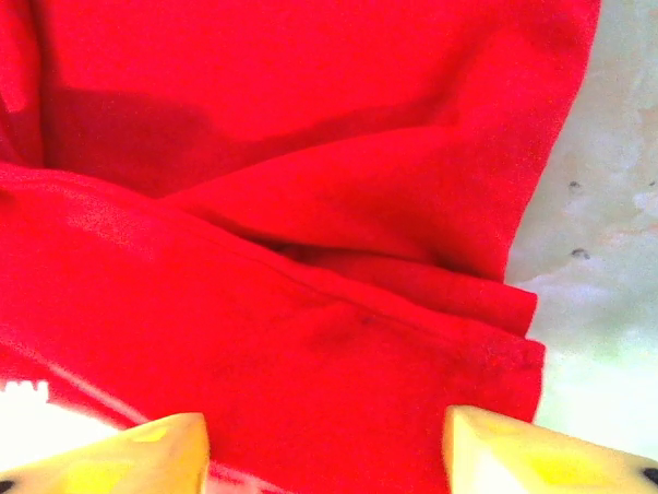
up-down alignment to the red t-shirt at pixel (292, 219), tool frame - Up 36 millimeters.
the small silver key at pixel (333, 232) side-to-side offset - No small silver key in view.
